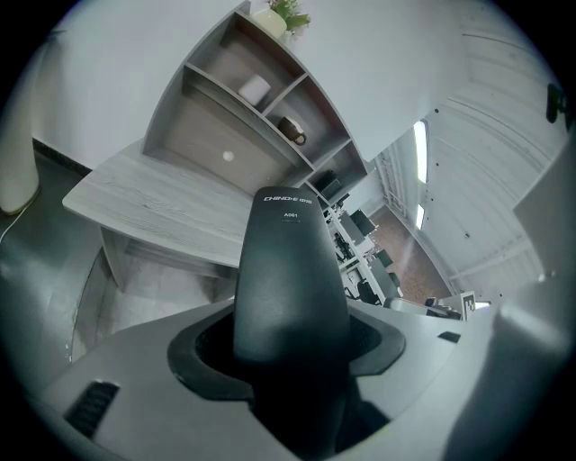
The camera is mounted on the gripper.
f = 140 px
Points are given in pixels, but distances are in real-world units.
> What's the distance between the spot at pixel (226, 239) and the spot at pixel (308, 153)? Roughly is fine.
approximately 22 in
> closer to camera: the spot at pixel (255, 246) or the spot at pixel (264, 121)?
the spot at pixel (255, 246)
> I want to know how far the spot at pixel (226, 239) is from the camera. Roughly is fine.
approximately 17 in
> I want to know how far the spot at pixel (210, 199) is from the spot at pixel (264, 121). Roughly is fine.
approximately 13 in
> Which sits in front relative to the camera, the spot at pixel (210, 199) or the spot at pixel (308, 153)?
the spot at pixel (210, 199)
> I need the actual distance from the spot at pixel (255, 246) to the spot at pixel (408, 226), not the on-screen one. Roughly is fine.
approximately 226 in
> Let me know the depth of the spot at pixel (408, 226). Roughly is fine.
approximately 154 in
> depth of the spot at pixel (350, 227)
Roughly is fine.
approximately 108 in
